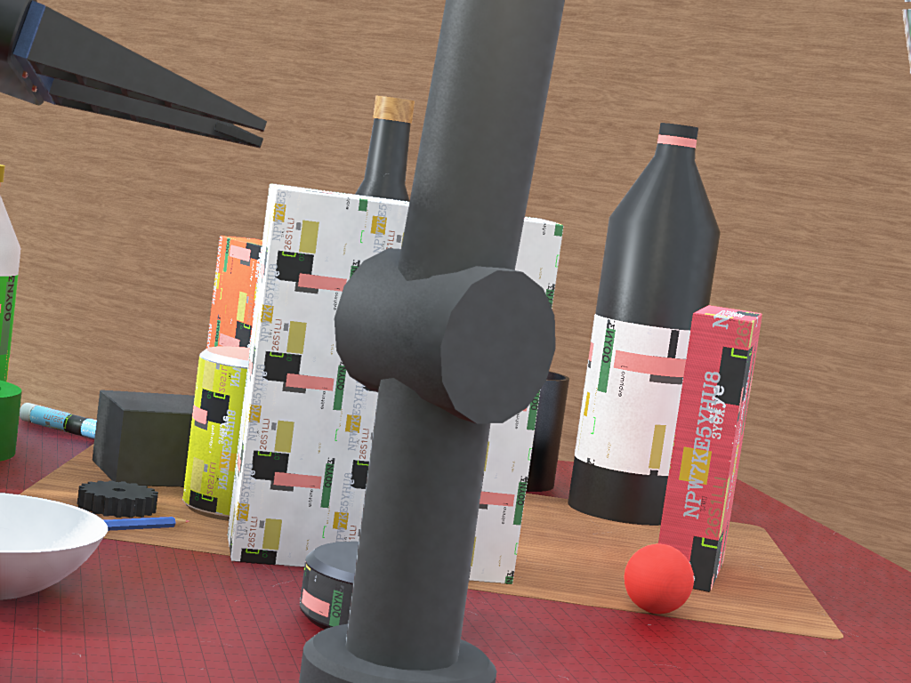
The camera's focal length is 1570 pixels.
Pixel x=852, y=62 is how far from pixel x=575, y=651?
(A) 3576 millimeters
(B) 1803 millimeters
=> A
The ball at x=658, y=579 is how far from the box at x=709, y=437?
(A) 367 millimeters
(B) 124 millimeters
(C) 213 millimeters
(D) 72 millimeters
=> B
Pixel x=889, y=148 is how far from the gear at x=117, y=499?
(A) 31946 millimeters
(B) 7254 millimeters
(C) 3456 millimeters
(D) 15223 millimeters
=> C
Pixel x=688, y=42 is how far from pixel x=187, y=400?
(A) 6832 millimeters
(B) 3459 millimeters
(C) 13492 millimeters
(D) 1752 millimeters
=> B
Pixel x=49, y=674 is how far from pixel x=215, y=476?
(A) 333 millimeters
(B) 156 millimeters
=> A
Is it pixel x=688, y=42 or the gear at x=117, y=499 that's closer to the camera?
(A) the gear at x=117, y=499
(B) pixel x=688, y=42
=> A
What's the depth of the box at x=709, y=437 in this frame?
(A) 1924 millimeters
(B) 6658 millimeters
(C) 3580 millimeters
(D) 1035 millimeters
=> D
